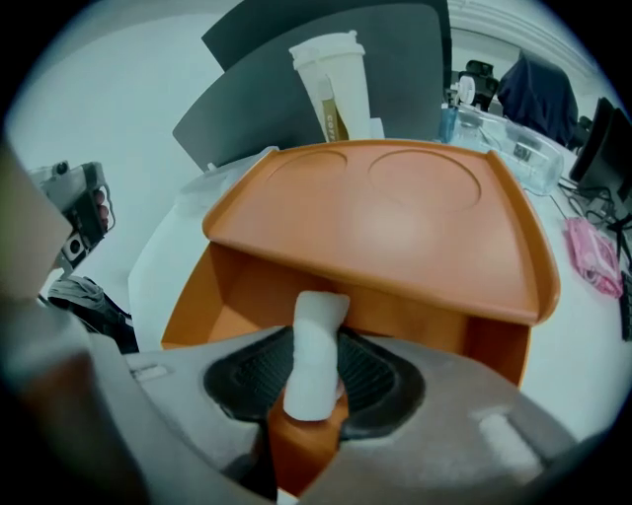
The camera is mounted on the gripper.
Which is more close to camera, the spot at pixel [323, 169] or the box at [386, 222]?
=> box at [386, 222]
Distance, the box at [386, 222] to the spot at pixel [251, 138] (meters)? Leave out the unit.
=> 0.462
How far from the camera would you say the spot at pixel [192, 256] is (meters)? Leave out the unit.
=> 0.252
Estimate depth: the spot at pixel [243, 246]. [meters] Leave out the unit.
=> 0.098
